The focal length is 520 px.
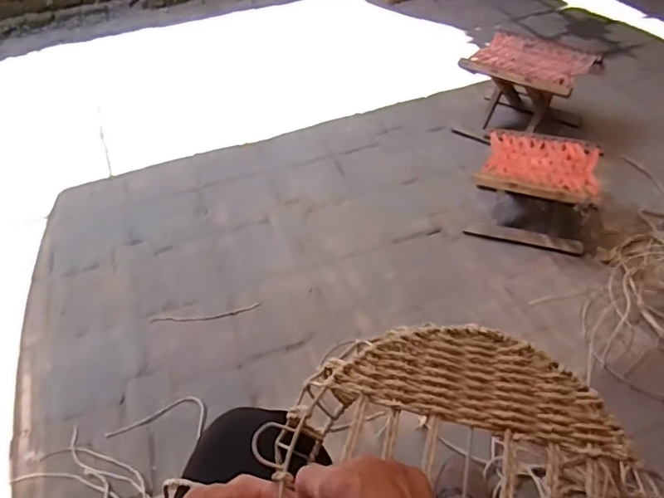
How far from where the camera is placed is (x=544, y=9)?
7.909 feet

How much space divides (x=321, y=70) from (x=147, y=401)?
5.178ft

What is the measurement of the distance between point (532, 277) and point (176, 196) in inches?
39.54

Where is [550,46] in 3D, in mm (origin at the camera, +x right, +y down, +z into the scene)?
(657, -610, 1555)

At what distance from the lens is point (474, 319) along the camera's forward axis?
3.712 ft

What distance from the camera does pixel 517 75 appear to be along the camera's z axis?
4.700 ft

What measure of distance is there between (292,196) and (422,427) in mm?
791

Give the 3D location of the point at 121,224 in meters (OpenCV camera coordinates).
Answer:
(-0.575, -0.067, 1.413)

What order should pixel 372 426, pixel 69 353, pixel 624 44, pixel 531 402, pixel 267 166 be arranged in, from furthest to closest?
1. pixel 624 44
2. pixel 267 166
3. pixel 69 353
4. pixel 372 426
5. pixel 531 402

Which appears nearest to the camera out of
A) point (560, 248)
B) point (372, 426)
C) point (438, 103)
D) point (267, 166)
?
point (372, 426)

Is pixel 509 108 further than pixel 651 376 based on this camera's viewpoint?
Yes

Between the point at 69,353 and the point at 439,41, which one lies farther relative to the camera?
the point at 439,41

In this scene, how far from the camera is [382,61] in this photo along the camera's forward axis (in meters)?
2.16

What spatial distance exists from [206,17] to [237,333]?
1936mm

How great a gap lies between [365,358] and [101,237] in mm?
1140

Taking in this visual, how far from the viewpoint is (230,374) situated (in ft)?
3.48

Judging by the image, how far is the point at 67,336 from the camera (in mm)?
1153

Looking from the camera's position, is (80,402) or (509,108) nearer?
(80,402)

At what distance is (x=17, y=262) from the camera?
1734 mm

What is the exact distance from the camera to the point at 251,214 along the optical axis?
1449 millimetres

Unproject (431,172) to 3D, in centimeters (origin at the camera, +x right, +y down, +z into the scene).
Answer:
(28.7, -22.2, 149.8)

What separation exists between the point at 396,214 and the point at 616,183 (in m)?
0.70

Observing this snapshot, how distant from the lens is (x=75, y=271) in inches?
51.37
